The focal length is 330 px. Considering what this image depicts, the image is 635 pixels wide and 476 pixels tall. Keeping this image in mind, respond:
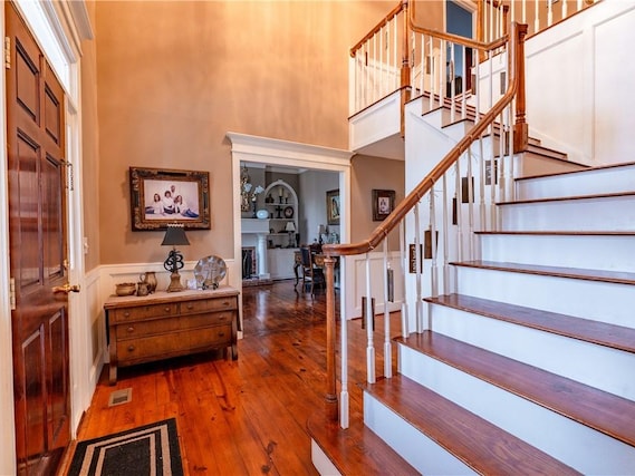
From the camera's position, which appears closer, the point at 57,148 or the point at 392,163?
the point at 57,148

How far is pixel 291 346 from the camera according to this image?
11.6 feet

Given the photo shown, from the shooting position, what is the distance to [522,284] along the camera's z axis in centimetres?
171

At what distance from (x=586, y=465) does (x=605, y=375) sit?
34 cm

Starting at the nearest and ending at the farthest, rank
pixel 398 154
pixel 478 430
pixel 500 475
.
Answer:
pixel 500 475 → pixel 478 430 → pixel 398 154

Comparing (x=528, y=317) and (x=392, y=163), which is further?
(x=392, y=163)

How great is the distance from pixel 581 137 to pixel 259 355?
384cm

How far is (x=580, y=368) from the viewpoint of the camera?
125 centimetres

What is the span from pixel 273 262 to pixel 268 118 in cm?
499

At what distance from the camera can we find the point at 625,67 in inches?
107

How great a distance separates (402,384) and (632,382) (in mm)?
934

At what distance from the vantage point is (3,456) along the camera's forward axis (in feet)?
3.60

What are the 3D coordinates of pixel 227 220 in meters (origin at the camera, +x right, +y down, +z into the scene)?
(-1.00, -0.20, 3.70)

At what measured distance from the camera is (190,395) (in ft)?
8.40

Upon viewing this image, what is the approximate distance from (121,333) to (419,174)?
3.02m

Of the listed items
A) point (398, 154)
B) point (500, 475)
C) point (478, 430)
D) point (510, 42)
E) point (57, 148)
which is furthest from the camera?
point (398, 154)

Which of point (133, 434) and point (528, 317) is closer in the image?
point (528, 317)

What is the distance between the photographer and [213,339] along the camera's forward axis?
3143 mm

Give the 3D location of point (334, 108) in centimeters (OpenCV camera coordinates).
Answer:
(23, -173, 434)

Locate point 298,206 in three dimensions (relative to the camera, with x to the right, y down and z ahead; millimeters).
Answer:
(-519, -884, 9215)

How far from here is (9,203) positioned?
1.17m

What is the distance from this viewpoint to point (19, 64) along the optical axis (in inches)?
50.6

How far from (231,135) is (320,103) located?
1.32 metres
